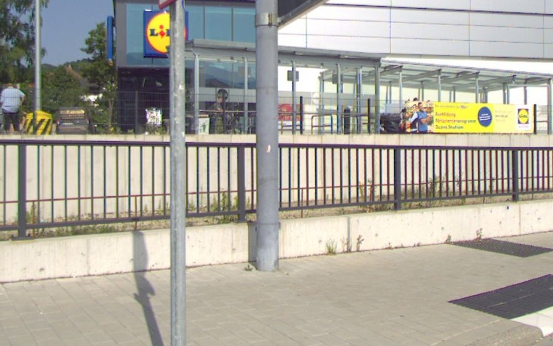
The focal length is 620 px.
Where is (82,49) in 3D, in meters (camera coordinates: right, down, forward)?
(-24.66, -15.07, 76.57)

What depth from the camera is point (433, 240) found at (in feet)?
28.3

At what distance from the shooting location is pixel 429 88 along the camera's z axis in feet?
98.7

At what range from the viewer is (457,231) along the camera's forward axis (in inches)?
349

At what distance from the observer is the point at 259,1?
258 inches

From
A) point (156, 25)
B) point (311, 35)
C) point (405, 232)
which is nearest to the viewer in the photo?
point (405, 232)

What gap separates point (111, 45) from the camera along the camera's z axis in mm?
27586

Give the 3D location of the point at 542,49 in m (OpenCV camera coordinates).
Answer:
(13.37, -6.01, 31.22)

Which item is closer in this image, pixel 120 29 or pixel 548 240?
pixel 548 240

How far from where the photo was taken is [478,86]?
30641 millimetres

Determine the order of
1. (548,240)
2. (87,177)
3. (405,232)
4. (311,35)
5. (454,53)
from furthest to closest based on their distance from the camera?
(454,53) > (311,35) > (87,177) > (548,240) > (405,232)

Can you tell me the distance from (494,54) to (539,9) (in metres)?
3.17

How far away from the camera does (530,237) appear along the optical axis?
9.24 meters

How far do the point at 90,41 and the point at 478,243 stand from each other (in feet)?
241

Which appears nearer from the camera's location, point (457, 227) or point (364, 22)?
point (457, 227)

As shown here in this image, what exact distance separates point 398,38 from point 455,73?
3935 millimetres

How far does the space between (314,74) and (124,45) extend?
346 inches

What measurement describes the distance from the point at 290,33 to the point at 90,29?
178ft

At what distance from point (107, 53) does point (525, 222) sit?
72.5ft

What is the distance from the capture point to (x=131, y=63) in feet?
87.1

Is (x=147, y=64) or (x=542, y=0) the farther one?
(x=542, y=0)

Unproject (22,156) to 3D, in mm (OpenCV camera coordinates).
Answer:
(-2439, -154, 5838)

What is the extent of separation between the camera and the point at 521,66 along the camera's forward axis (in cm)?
3123
